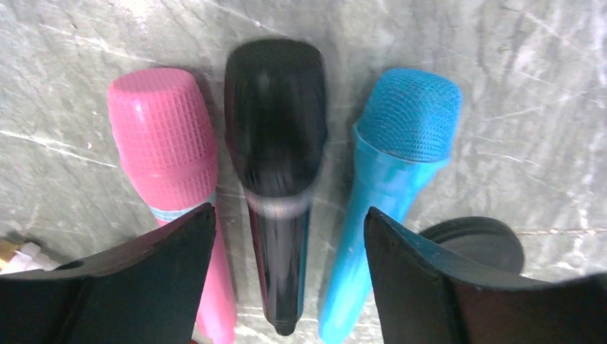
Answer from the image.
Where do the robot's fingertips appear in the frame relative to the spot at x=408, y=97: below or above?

below

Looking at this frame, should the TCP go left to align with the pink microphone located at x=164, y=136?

yes

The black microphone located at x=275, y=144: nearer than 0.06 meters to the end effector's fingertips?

yes

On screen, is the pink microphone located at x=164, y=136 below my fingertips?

no

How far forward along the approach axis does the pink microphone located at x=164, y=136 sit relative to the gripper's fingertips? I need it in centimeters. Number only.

1.3

